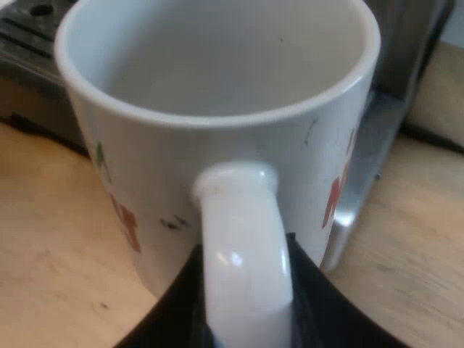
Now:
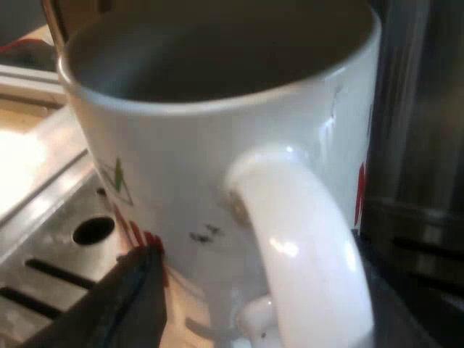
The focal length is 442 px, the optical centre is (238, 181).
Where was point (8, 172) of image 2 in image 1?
out of view
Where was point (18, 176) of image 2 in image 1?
out of view
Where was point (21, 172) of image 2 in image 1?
out of view
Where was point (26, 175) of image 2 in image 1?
out of view
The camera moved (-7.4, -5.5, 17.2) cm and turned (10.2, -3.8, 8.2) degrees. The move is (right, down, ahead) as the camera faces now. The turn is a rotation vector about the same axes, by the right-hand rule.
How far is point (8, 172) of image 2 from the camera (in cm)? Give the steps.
In image 1: out of view, so can't triangulate
Depth ≈ 25.6 cm
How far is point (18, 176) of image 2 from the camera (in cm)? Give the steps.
In image 1: out of view, so can't triangulate
Depth ≈ 25.0 cm
